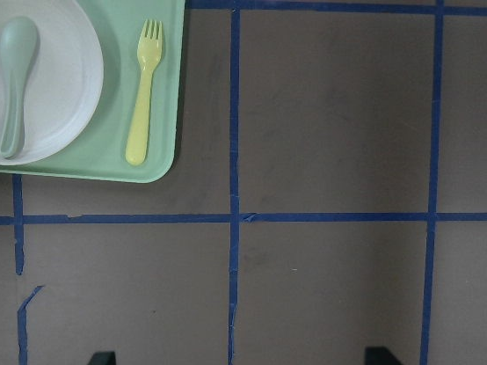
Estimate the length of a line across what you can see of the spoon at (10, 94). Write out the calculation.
Actual size ≈ 15.1 cm
Edge pixels: (2, 156), (22, 16)
Apparent size = sqrt((22 - 2)^2 + (156 - 16)^2) = 141 px
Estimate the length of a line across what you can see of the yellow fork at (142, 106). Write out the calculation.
Actual size ≈ 15.9 cm
Edge pixels: (136, 164), (153, 20)
Apparent size = sqrt((153 - 136)^2 + (164 - 20)^2) = 145 px
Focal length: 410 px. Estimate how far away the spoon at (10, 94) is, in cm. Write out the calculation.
Distance from the camera = focal length * actual size / apparent size = 410 * 15.1 / 141 = 43.9 cm
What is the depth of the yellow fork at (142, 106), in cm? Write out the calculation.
Distance from the camera = focal length * actual size / apparent size = 410 * 15.9 / 145 = 45.0 cm
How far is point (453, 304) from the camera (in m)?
0.511
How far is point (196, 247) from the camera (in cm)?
48.0
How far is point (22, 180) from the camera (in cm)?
45.8
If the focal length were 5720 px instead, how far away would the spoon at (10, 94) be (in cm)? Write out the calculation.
Distance from the camera = focal length * actual size / apparent size = 5720 * 15.1 / 141 = 612.6 cm
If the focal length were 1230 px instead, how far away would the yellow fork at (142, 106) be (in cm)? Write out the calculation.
Distance from the camera = focal length * actual size / apparent size = 1230 * 15.9 / 145 = 134.9 cm
